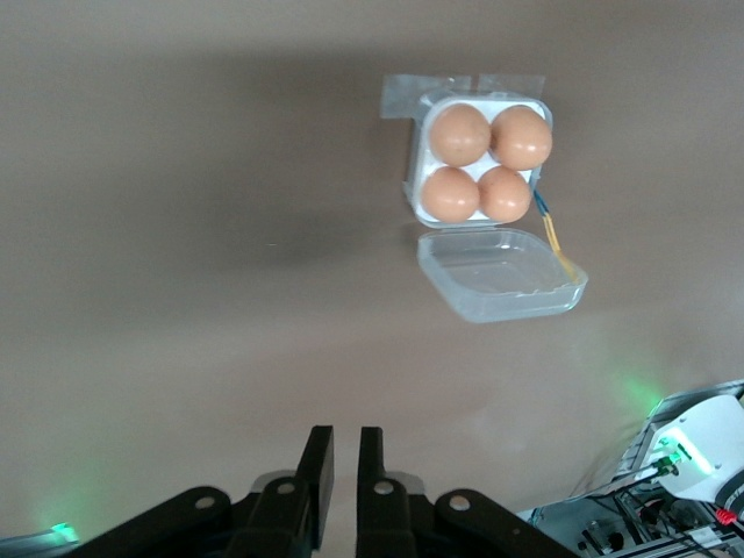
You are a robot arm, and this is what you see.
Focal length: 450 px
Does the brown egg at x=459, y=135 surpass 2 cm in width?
Yes
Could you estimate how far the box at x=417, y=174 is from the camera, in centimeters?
33.9 cm, roughly.
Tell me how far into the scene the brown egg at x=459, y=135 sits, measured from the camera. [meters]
0.309 m from the camera.
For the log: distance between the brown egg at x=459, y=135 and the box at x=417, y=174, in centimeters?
~4.5 cm
